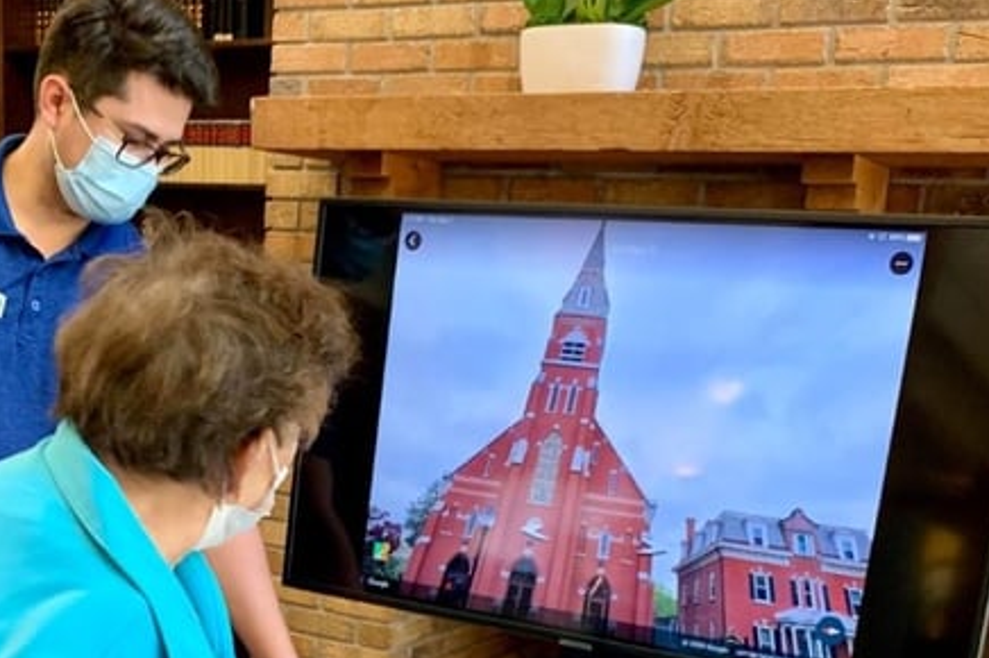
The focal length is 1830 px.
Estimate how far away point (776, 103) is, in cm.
321.4
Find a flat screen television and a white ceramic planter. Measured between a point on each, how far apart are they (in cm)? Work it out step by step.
Flat screen television: at (679, 436), depth: about 230.3 cm
White ceramic planter: at (581, 57), depth: about 339.8 cm
Offset across the image: about 65.5 cm
Depth offset = 339.8 - 230.3 = 109.5 cm
Distance = sqrt(offset across the image^2 + depth offset^2) = sqrt(65.5^2 + 109.5^2) = 127.6 cm
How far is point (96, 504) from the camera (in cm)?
191.7
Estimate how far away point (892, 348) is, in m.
2.181
